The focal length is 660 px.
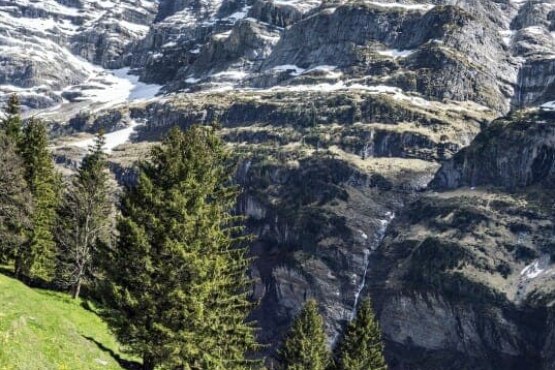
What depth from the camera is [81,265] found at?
194 feet

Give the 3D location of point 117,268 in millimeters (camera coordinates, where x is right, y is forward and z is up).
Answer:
(-8582, 35194, -4436)

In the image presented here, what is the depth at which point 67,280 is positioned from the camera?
65.1m

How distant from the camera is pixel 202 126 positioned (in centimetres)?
4045

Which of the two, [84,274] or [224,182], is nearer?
[224,182]

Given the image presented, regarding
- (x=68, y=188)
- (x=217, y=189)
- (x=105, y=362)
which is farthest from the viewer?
(x=68, y=188)

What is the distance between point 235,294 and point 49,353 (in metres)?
16.4

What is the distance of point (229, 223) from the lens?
41738mm

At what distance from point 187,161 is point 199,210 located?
2.94 meters

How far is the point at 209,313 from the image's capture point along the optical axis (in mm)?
34227

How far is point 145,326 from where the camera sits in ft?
110

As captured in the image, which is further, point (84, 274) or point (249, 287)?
point (84, 274)

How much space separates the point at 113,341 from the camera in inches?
1649

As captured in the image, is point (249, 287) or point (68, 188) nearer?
point (249, 287)

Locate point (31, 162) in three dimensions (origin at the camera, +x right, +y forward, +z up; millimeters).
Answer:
(-26737, 70770, 2403)

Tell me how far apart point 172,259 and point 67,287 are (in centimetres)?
3897

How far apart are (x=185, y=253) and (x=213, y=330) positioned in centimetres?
444

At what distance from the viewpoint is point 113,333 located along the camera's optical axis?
113ft

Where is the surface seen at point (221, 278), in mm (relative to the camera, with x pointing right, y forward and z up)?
(-3024, 35521, -4987)

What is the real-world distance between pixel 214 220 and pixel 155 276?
435 cm

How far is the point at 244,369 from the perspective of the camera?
3802cm

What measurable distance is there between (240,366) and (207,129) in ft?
47.7

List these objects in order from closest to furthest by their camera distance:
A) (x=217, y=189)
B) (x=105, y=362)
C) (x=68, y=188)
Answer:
(x=105, y=362), (x=217, y=189), (x=68, y=188)
